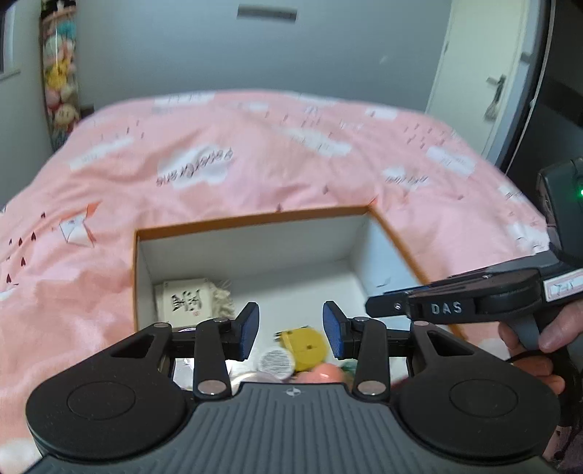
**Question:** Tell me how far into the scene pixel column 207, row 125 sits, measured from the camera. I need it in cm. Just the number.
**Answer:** 56.9

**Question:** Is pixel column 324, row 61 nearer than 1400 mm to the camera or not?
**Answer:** No

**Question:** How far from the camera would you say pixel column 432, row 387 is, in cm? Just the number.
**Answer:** 5.5

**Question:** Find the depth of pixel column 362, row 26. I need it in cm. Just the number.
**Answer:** 160.9

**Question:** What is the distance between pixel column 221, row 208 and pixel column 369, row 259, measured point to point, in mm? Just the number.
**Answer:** 292

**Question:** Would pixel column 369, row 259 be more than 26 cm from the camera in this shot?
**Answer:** Yes

